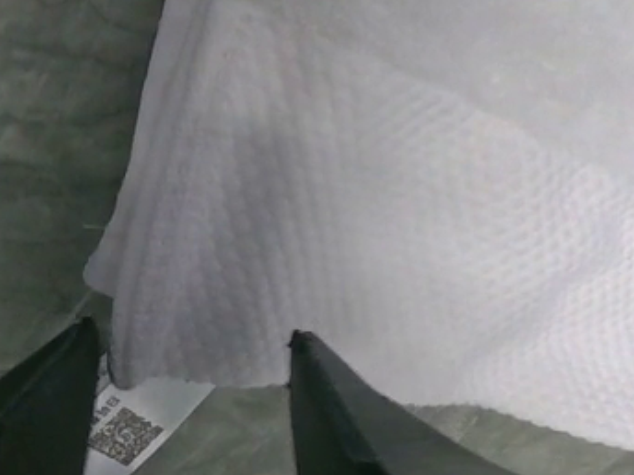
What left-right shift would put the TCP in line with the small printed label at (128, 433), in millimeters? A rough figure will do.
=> left: 18
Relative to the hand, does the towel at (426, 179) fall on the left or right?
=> right
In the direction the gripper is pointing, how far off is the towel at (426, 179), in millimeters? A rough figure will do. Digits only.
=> 36
